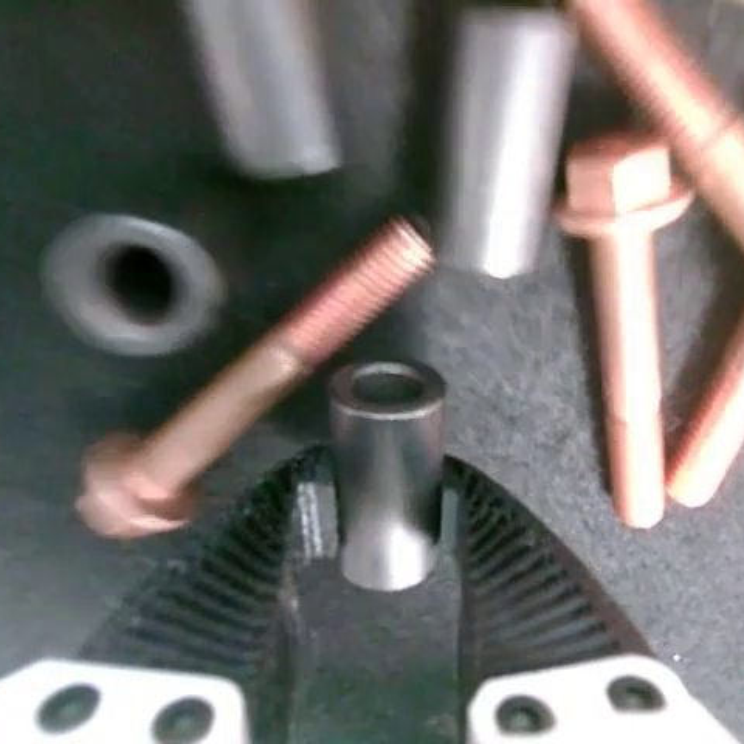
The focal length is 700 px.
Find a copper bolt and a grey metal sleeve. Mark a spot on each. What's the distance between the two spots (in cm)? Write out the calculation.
Copper bolt: at (256, 380), depth ≈ 12.6 cm
Grey metal sleeve: at (389, 456), depth ≈ 11.2 cm
Gap across the image ≈ 2.7 cm
Depth gap = 12.6 − 11.2 = 1.4 cm
Distance = √(gap across the image² + depth gap²) = √(2.7² + 1.4²) = 3.0 cm
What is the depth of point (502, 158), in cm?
10.2
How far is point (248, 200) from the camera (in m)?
0.12
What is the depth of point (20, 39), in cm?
11.6
